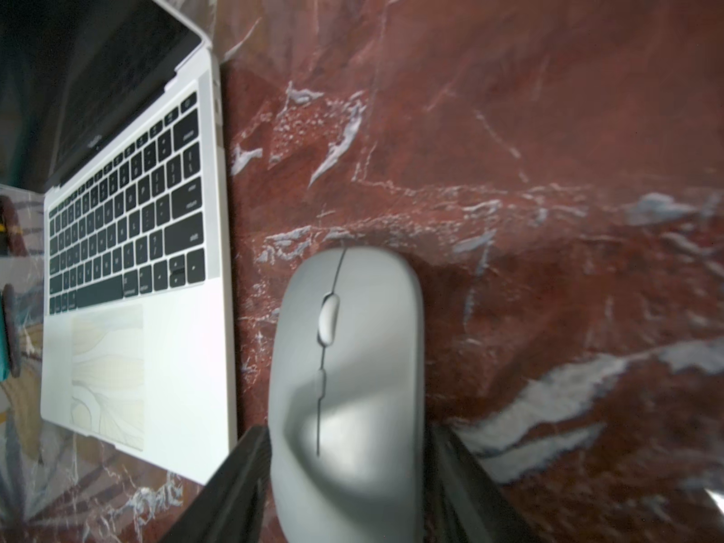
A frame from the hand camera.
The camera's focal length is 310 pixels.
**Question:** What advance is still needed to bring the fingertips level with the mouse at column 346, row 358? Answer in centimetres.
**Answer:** 0.9 centimetres in the pointing direction.

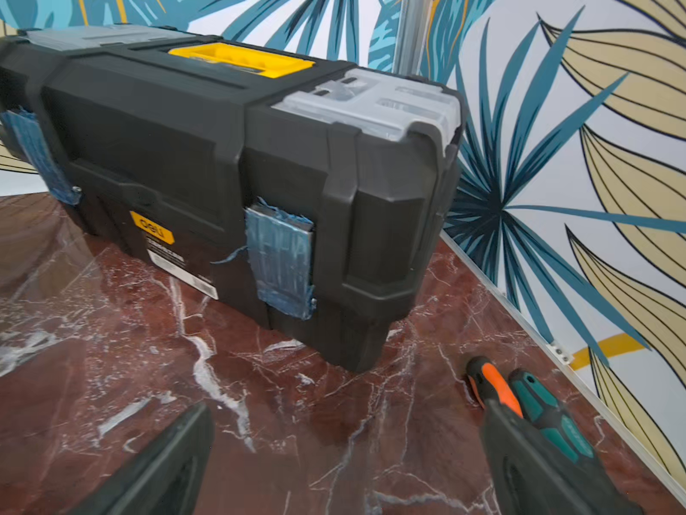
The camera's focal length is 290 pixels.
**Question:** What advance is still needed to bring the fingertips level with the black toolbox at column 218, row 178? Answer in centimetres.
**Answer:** 10.7 centimetres in the pointing direction.

